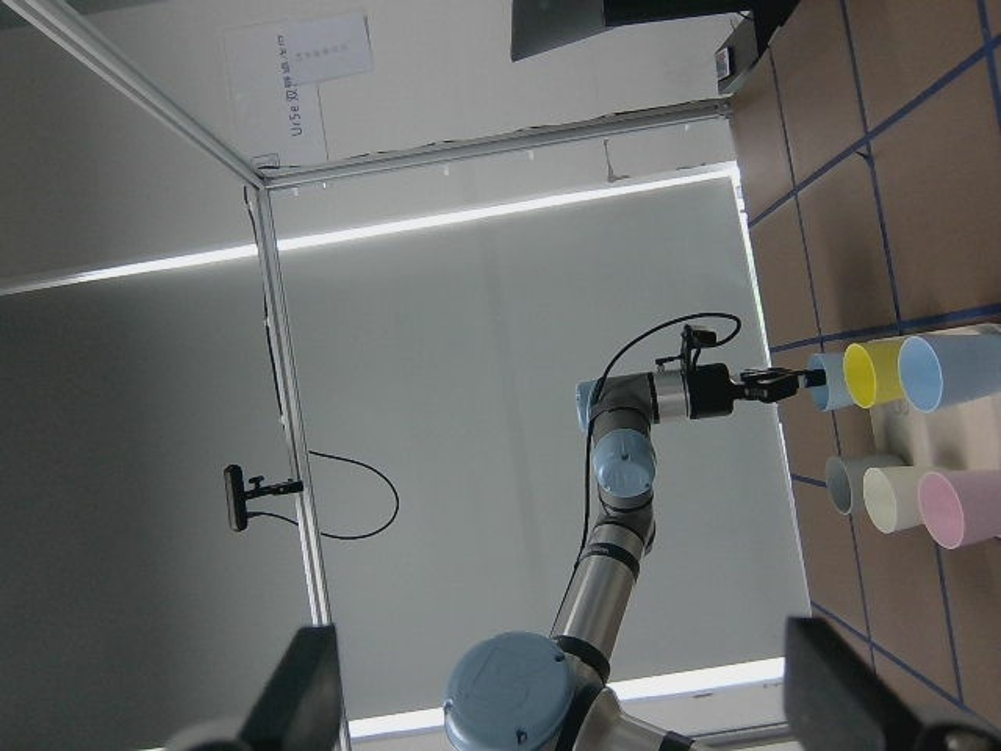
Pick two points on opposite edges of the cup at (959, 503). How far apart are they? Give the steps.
Physical size ≈ 7.4 cm
Endpoints: (959, 470), (961, 547)
Size in pixels = √((961 - 959)² + (547 - 470)²) = 77 px
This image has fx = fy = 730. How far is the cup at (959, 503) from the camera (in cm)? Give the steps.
Depth = focal length × physical size / size in pixels = 730 × 7.4 / 77 = 70.2 cm
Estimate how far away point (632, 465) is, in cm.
89.7
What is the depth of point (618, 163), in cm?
252.9
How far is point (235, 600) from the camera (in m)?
2.546
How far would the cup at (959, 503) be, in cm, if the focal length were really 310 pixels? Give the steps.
Depth = focal length × physical size / size in pixels = 310 × 7.4 / 77 = 29.8 cm
